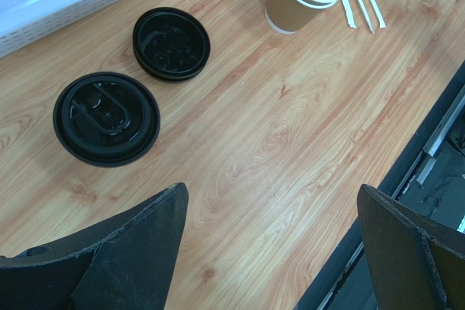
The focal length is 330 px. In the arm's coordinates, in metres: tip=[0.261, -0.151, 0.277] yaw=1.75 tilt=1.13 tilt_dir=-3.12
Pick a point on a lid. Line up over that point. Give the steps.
Lid: at (106, 108)
Where the gripper would land: (203, 215)
Gap right in the picture ≈ -0.104 m
Gap up in the picture ≈ 0.087 m
Picture right, in the arm's axes = (cos(yaw), sin(yaw)) = (cos(1.75), sin(1.75)) = (-0.178, 0.984)
Picture up, in the arm's axes = (-sin(yaw), cos(yaw)) = (-0.984, -0.178)
Move = gap right × picture right + gap up × picture up = -0.104 × (-0.178, 0.984) + 0.087 × (-0.984, -0.178) = (-0.067, -0.118) m
Goal = tip + move = (0.261, -0.151) + (-0.067, -0.118) = (0.194, -0.269) m
Distance to move = √((-0.067)² + (-0.118)²) = 0.136 m
Lined up before moving (within 0.02 m)? 0.136 ≥ 0.02, so no
